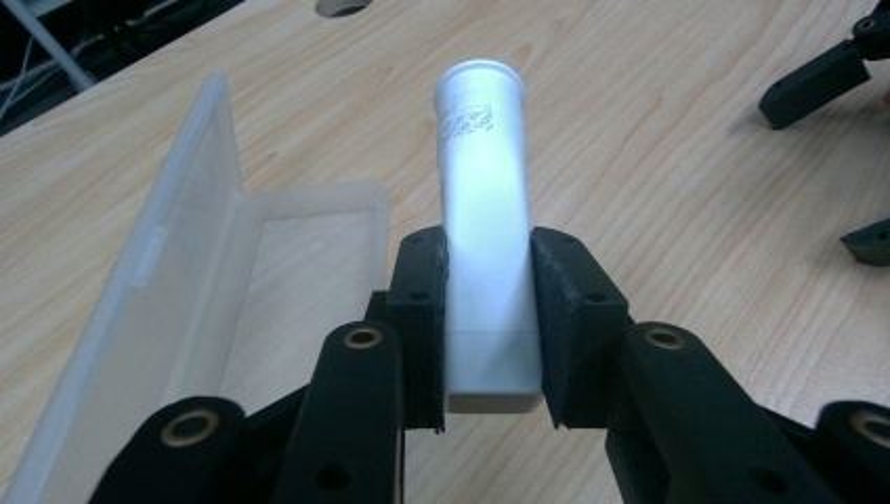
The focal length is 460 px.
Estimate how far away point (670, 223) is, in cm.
20.7
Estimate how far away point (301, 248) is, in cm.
22.8
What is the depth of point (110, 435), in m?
0.123
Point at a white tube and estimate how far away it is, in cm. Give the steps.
Location: (483, 221)
Edge pixels: (447, 237), (528, 235)
Apparent size = √((528 - 447)² + (237 - 235)²) = 81 px
Physical size ≈ 1.8 cm
Depth = focal length × physical size / apparent size = 460 × 1.8 / 81 = 10.2 cm
